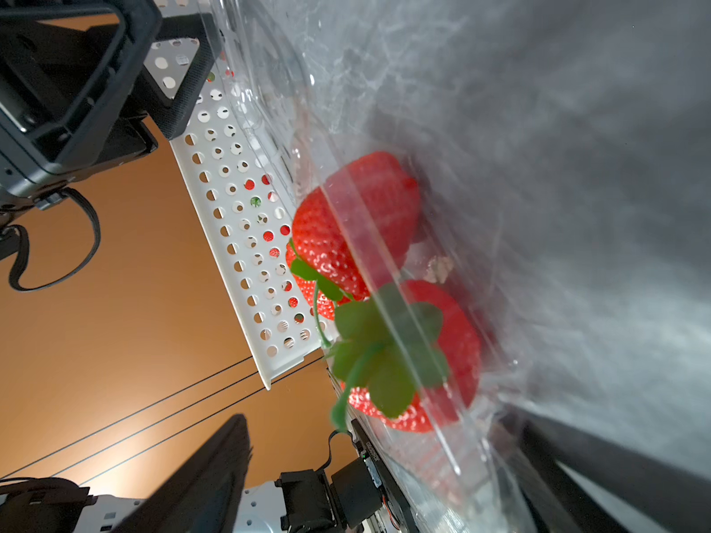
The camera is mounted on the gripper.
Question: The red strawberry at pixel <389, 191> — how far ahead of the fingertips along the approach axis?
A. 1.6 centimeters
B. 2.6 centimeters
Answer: B

